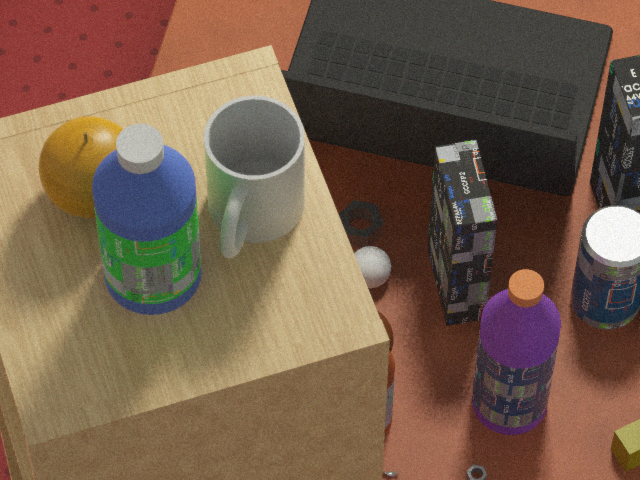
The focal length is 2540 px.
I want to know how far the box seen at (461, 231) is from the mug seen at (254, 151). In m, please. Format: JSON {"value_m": 0.48}
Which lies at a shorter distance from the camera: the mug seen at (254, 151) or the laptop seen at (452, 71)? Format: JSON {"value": "mug"}
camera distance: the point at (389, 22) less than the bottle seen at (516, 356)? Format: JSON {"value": false}
